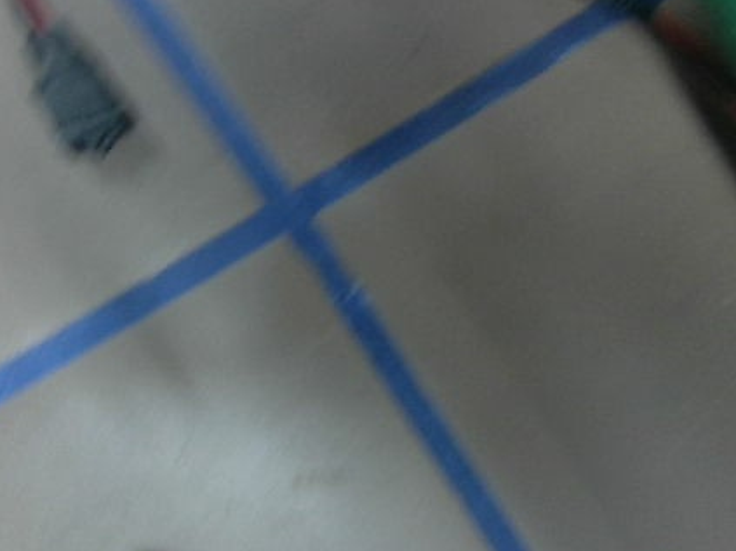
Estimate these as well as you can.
Measured from the camera, point x=369, y=497 is 256 mm away.
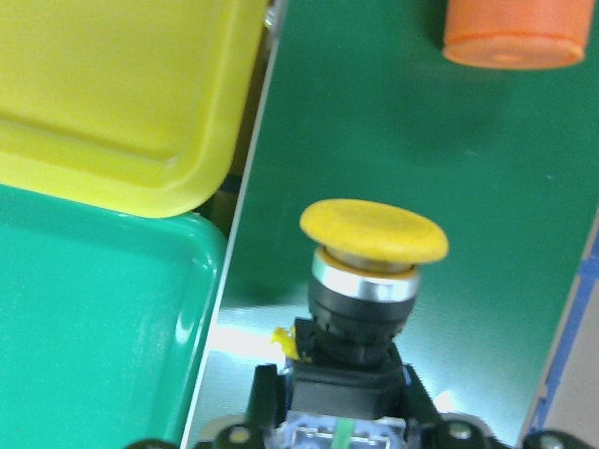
Measured from the camera, point x=487, y=22 is 151 mm away.
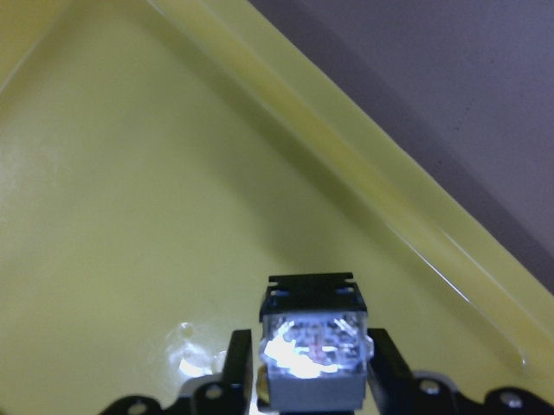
Measured from the camera, point x=234, y=137 is 194 mm away.
